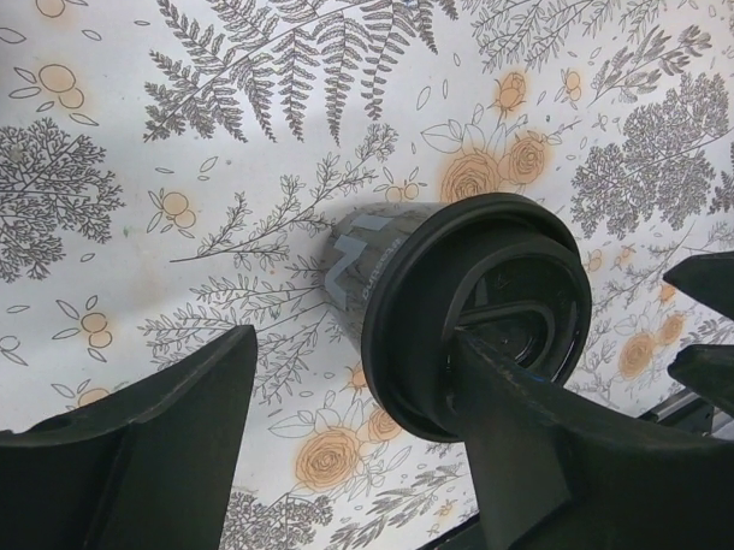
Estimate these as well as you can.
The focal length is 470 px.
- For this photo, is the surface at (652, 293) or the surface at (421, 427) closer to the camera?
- Going with the surface at (421, 427).
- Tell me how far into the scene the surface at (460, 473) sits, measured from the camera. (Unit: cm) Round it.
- The surface at (460, 473) sits about 32 cm away.
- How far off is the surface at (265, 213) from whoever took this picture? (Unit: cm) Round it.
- Roughly 22 cm from the viewpoint.
